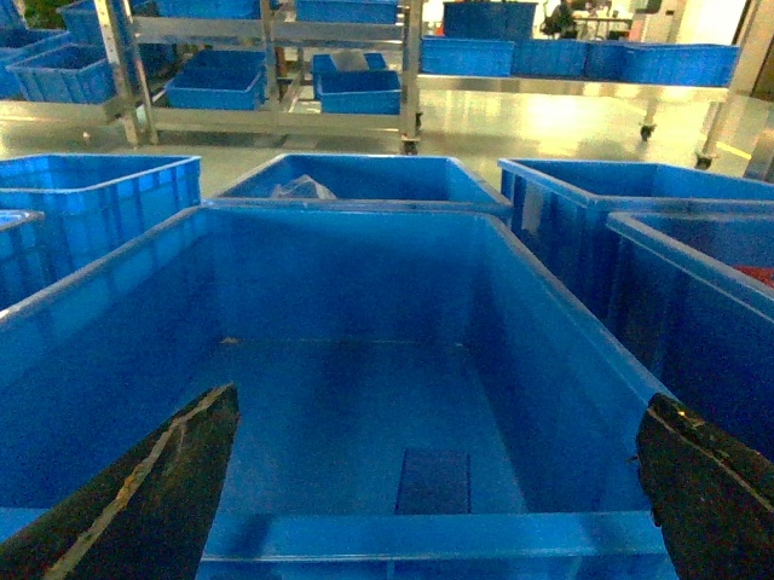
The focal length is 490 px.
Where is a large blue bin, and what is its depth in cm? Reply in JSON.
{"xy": [369, 187], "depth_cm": 95.9}
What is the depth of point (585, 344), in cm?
25.6
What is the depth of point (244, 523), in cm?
15.4
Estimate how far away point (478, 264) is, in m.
0.513
